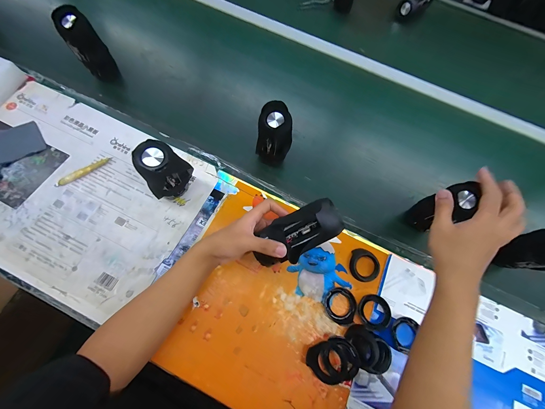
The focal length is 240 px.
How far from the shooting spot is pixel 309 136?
2.068 ft

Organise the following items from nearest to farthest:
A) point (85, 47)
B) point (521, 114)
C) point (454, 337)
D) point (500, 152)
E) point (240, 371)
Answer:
point (454, 337) < point (240, 371) < point (85, 47) < point (500, 152) < point (521, 114)

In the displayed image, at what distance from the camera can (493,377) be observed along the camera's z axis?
441mm

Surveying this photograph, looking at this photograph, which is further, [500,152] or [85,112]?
[500,152]

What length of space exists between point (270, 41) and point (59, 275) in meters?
0.88

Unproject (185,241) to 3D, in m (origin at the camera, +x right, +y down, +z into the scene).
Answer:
(-0.177, 0.075, 0.483)

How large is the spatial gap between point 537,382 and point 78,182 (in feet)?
3.25

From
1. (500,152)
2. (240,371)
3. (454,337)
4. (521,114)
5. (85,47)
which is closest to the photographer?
(454,337)

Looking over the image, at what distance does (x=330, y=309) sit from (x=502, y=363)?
1.099ft

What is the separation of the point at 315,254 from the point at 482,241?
26.6 cm

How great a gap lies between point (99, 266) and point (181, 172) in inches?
9.36

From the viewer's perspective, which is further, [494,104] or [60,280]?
[494,104]

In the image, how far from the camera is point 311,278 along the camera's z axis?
1.564 ft

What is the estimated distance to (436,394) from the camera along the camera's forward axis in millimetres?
297

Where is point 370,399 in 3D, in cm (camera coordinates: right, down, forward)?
(16.9, 33.7, 40.9)

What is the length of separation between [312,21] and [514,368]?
3.682 ft

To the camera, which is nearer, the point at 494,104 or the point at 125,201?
the point at 125,201

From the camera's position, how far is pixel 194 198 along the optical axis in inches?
20.38

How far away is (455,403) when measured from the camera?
0.924ft

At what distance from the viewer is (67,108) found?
0.57 meters

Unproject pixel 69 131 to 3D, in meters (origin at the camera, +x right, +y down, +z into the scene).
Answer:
(-0.475, -0.170, 0.555)

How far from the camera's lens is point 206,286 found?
0.45 metres

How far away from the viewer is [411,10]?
2.755 ft
